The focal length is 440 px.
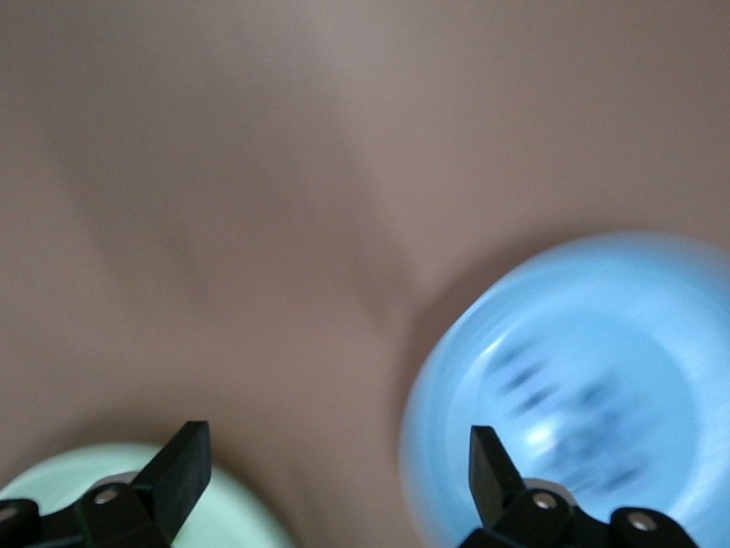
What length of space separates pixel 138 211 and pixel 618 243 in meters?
0.247

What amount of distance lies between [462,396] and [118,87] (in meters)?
0.242

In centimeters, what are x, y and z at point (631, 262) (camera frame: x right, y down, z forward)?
(12.7, -0.8, 21.2)

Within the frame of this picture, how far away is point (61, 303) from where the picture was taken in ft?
0.789

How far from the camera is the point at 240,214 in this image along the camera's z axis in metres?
0.231

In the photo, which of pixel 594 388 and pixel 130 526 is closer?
pixel 130 526

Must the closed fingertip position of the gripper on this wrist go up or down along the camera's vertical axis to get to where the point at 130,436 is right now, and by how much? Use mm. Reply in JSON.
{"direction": "down", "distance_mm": 25}

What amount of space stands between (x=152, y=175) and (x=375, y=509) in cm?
21.3

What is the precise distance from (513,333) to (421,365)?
4.9 cm

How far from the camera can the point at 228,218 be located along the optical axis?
23.1 cm

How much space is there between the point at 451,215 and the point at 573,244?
62 mm

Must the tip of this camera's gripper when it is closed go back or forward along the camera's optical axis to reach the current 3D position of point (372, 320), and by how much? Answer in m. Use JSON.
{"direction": "forward", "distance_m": 0.064}

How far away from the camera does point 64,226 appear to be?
0.238m

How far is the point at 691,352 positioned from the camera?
0.214m

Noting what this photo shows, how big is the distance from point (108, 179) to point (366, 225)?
0.140 meters

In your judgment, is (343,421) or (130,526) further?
(343,421)

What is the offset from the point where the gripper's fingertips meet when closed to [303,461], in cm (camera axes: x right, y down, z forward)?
(-2.4, 3.5, 7.0)

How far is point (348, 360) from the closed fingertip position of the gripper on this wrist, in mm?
69

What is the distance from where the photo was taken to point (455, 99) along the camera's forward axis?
0.721 ft

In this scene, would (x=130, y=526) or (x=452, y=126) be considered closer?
(x=130, y=526)

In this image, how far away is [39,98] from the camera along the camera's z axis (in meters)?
0.235

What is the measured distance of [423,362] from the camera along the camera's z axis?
0.228m

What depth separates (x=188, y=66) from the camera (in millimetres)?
228

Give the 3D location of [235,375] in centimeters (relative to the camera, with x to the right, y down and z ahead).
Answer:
(-7.1, 5.1, 23.5)

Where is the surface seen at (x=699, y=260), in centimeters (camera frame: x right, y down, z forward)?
(16.3, -0.9, 21.5)
